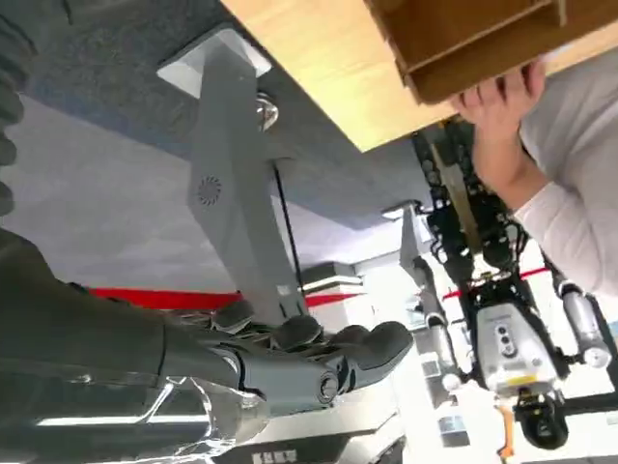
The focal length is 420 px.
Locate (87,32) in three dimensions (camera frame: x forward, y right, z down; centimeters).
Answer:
(124.8, -68.2, -61.3)

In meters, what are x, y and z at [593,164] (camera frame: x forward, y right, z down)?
(0.823, 0.546, -0.129)

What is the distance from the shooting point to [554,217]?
2.712ft

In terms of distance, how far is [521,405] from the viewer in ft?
5.964

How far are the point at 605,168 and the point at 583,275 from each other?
211mm

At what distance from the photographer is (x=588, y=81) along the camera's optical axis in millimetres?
822

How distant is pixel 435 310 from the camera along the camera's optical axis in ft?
6.651

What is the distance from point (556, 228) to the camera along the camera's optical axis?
83.2 cm

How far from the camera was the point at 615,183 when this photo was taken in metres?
0.799

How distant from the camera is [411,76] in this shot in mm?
317

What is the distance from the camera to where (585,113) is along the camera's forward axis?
2.733 ft

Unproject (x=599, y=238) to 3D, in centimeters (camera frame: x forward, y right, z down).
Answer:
(81.3, 55.1, 1.2)

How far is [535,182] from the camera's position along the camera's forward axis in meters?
0.816
